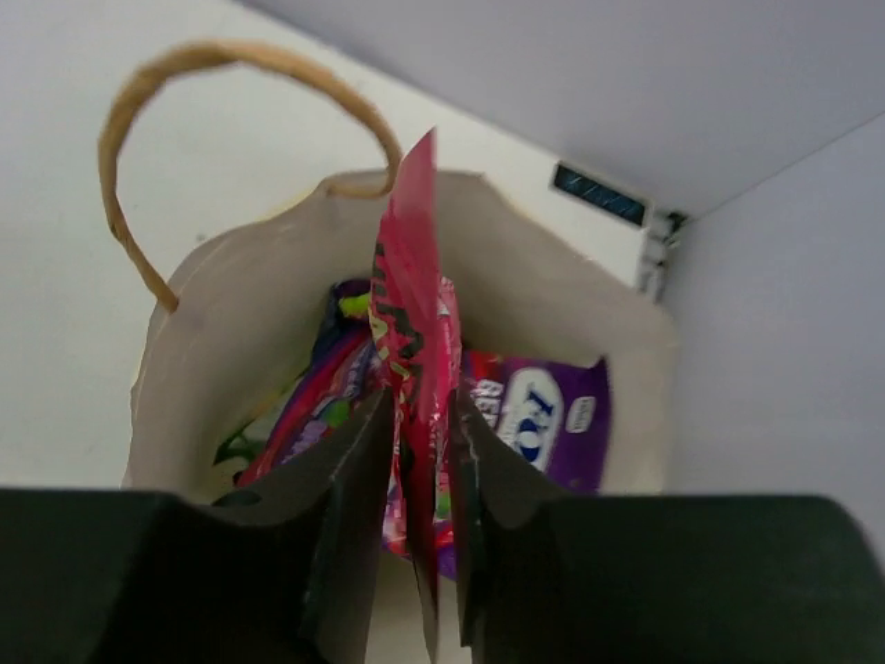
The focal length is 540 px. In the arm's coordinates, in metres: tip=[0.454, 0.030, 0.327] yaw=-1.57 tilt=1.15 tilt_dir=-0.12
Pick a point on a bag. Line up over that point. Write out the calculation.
Bag: pixel (533, 298)
Going straight down, the gripper lands at: (338, 452)
Gap right in the image ≈ 0.077 m
Gap up in the image ≈ 0.067 m
Image right, in the arm's axes = (cos(yaw), sin(yaw)) = (cos(-1.57), sin(-1.57)) = (0.001, -1.000)
Image up, in the arm's axes = (-sin(yaw), cos(yaw)) = (1.000, 0.001)
Move = gap right × image right + gap up × image up = 0.077 × (0.001, -1.000) + 0.067 × (1.000, 0.001) = (0.067, -0.077) m
Goal = tip + move = (0.454, 0.030) + (0.067, -0.077) = (0.521, -0.047) m
Distance to move = √(0.067² + (-0.077)²) = 0.102 m
Already lined up (within 0.02 m)? 0.102 ≥ 0.02, so no
